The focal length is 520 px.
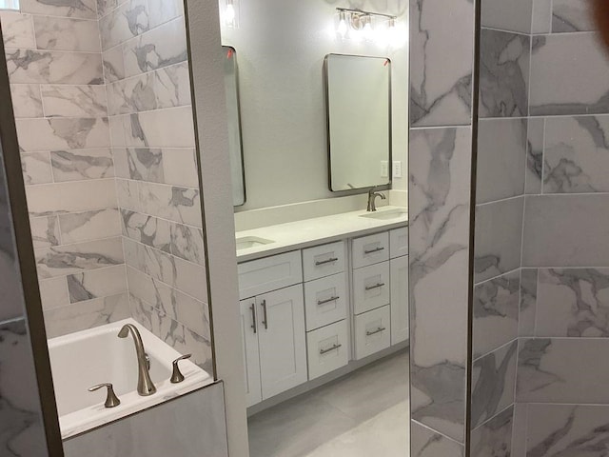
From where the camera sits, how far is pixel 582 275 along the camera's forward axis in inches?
43.2

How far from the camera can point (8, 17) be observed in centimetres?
216

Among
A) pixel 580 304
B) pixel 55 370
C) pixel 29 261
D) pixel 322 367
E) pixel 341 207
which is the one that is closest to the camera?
pixel 29 261

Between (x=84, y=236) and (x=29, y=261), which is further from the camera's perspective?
(x=84, y=236)

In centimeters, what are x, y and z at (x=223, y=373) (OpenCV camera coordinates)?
(-31, 55, 195)

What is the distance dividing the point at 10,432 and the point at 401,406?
242cm

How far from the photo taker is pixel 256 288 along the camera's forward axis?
2500 mm

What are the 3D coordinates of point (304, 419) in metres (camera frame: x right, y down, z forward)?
(0.00, 0.99, 2.68)

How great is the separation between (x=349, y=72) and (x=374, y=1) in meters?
0.57

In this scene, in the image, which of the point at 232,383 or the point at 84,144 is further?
the point at 84,144

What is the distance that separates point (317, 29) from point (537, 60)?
7.95 ft

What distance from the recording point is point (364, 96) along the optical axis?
11.7 feet

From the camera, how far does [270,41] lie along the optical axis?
119 inches

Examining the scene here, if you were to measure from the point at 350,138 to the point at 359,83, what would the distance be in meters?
0.38

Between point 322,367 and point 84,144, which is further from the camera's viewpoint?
point 322,367

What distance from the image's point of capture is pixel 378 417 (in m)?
2.66

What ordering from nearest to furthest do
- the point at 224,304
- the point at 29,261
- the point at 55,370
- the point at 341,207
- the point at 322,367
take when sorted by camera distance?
the point at 29,261 → the point at 224,304 → the point at 55,370 → the point at 322,367 → the point at 341,207

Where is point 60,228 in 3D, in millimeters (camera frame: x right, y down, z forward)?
(-1129, 2, 2385)

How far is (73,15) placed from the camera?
2.29m

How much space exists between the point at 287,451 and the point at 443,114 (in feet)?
6.38

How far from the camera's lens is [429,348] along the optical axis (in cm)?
109

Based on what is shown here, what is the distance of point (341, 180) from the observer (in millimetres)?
3521

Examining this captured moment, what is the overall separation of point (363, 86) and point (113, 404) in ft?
8.52
